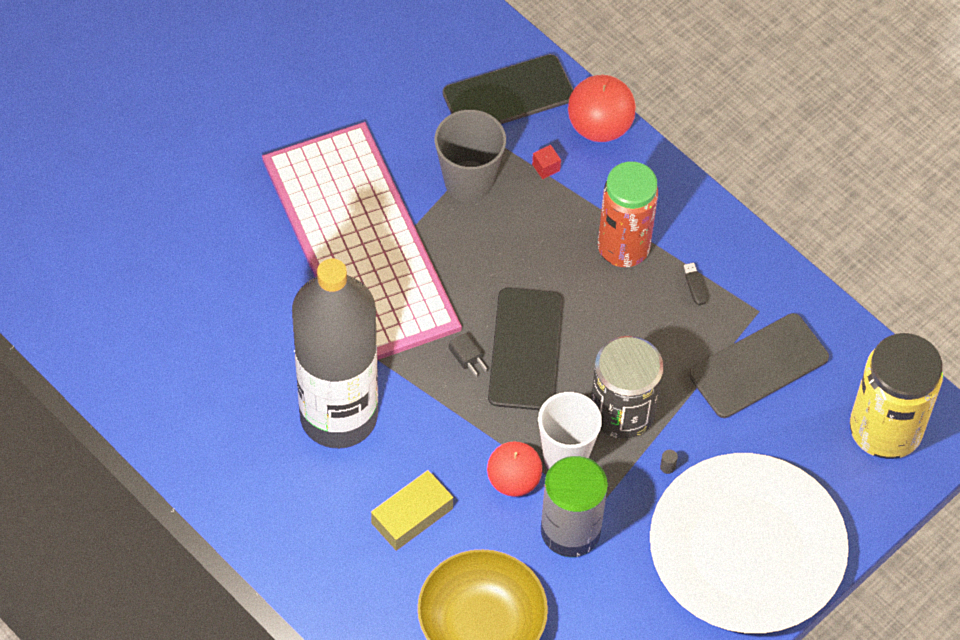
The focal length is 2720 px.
### How wide do my fingers need to spread to hold the jar located at (627, 214), in m? Return JSON.
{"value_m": 0.06}

### Find the distance between the USB stick and the camera. Measure in m. Return JSON.
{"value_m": 3.12}

### Could you work out the distance between the jar located at (627, 214) and the plug located at (466, 352), in m? Return JSON.
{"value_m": 0.24}

### How far away from the viewer does the jar located at (627, 214) sit, in m? Return JSON.
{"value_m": 3.04}

